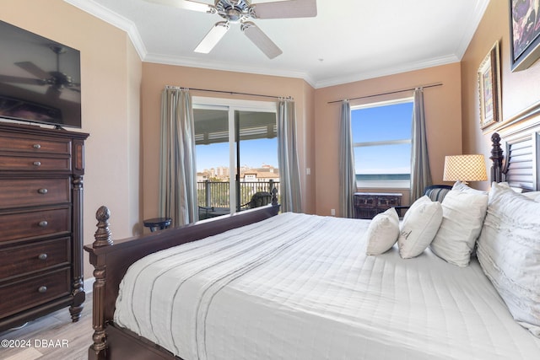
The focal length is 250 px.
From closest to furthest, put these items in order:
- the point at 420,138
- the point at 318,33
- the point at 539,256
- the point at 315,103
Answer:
the point at 539,256 < the point at 318,33 < the point at 420,138 < the point at 315,103

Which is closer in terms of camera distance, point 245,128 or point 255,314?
point 255,314

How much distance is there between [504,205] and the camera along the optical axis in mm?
1129

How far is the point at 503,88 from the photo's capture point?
7.00ft

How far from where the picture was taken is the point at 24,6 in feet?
6.95

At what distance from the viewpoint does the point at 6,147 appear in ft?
5.48

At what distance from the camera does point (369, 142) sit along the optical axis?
180 inches

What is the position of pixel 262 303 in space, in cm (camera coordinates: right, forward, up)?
(-2, 87, -43)

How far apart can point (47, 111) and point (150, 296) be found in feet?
6.53

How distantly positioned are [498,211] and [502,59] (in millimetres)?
1779

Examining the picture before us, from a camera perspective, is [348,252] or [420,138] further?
[420,138]

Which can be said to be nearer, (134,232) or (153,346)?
(153,346)

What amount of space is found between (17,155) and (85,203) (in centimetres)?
87

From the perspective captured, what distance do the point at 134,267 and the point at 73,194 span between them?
126 cm

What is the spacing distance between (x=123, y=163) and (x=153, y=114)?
100cm

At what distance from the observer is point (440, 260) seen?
1272 mm

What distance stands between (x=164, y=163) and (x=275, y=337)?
10.4 feet

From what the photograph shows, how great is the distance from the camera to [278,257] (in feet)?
4.37

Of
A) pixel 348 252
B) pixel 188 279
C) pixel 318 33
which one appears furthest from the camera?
pixel 318 33

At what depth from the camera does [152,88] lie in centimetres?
355

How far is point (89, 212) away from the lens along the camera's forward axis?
2520 millimetres

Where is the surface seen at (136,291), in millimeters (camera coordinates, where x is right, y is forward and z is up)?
(-604, 1139, -503)

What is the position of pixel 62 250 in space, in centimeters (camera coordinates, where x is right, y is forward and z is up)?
(-160, 194, -55)
